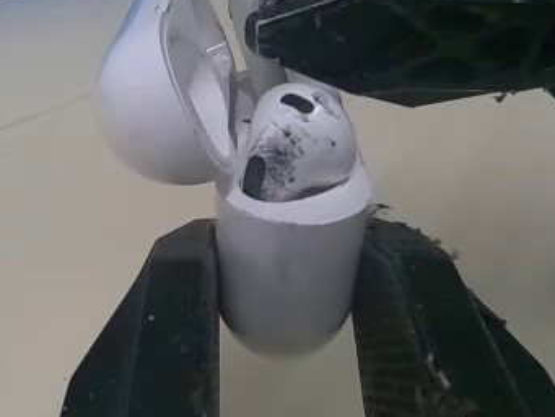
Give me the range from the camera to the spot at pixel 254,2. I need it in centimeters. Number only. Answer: 9.4
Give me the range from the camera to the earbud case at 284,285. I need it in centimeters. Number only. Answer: 7.9
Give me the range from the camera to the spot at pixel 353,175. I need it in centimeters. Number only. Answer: 8.0
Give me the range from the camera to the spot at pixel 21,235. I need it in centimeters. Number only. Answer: 23.5
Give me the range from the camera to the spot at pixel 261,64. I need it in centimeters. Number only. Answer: 9.6
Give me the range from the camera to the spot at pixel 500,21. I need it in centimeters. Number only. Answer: 9.5
